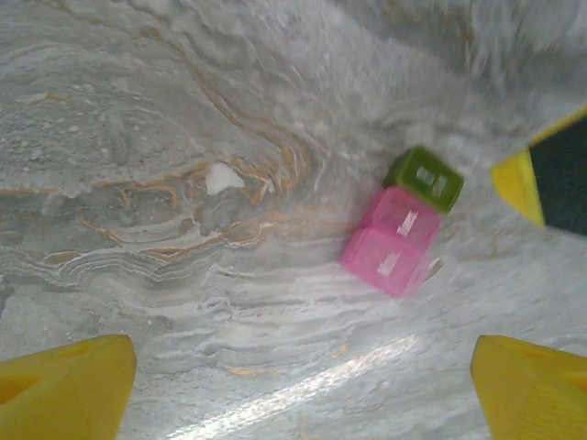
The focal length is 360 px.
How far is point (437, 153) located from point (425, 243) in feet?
0.227

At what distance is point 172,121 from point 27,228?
0.094 metres

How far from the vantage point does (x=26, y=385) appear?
0.215 ft

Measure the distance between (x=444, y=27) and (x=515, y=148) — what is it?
3.94 inches

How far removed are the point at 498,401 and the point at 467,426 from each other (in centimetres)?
20.3

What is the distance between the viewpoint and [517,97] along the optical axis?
0.262 metres

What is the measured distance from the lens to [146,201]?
199 millimetres

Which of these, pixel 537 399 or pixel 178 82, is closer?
pixel 537 399

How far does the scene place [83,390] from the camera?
0.239 feet

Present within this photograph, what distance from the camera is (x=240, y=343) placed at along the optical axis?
209 millimetres

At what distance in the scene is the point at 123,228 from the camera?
19.6cm

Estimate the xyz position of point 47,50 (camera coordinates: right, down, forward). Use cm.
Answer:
(-13.4, -9.1, 19.0)

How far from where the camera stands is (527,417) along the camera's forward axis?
0.235ft

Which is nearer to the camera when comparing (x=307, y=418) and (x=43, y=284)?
(x=43, y=284)

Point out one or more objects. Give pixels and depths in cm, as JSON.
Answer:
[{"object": "containers", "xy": [404, 225], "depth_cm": 21.1}]

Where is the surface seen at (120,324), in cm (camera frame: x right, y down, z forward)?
(-9.6, 5.6, 19.4)

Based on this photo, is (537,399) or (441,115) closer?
(537,399)

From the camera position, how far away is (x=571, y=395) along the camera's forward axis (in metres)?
0.063
